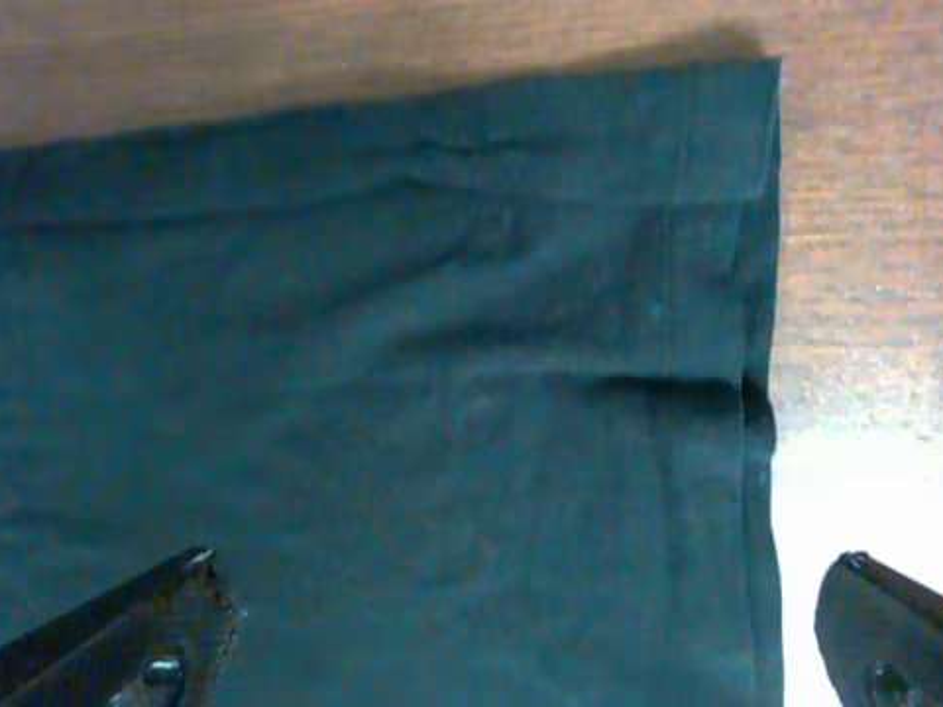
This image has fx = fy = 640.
1. Left or right of the claw is the black garment at (348, 342)?
left
2. Along the gripper's forward direction, how far do the fingertips have left to the black garment at (348, 342)? [centimetres]
11.8 cm
